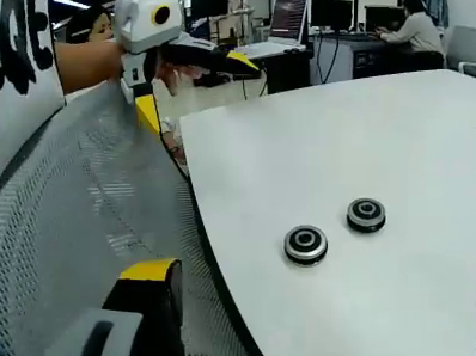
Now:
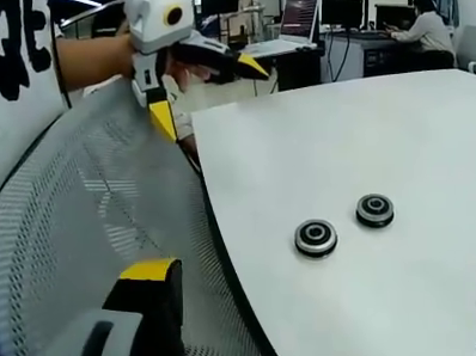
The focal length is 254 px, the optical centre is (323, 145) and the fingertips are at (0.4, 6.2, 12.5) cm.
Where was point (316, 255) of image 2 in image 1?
[306, 262]
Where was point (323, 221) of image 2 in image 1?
[313, 227]
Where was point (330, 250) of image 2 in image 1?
[321, 256]
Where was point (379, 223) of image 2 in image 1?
[371, 228]
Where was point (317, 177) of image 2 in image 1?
[306, 180]
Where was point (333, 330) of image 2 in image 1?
[326, 337]
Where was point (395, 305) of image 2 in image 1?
[389, 311]
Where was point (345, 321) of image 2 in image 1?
[338, 329]
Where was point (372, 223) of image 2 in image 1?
[363, 228]
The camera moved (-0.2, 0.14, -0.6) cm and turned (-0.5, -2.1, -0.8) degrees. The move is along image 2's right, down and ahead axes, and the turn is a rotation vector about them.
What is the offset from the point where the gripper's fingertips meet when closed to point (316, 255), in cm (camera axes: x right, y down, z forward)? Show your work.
In image 1: (306, 262)
Lens distortion: small
With the camera's turn undone = (306, 262) rotated by (0.5, 2.1, 0.8) degrees = (314, 259)
Shift in y = 259 - 255 = 4 px, too small to triangulate
Depth by eye ~ 23.3 cm
Right of the camera ~ -0.7 cm
Down from the camera ~ 10.8 cm
Offset = (right, down, depth) - fingertips = (-0.7, 10.8, 23.3) - (0.4, 6.2, 12.5) = (-1.1, 4.6, 10.8) cm
Would the fingertips close on that exact spot? no
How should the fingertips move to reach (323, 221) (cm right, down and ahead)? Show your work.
In image 1: (313, 227)
Lens distortion: small
With the camera's turn undone = (313, 227) rotated by (0.5, 2.1, 0.8) degrees = (321, 224)
Shift in y = 224 - 221 = 3 px, too small to triangulate
Depth by eye ~ 26.0 cm
Right of the camera ~ 0.0 cm
Down from the camera ~ 8.0 cm
Offset = (right, down, depth) - fingertips = (0.0, 8.0, 26.0) - (0.4, 6.2, 12.5) = (-0.4, 1.8, 13.5) cm
Would the fingertips close on that exact spot? no
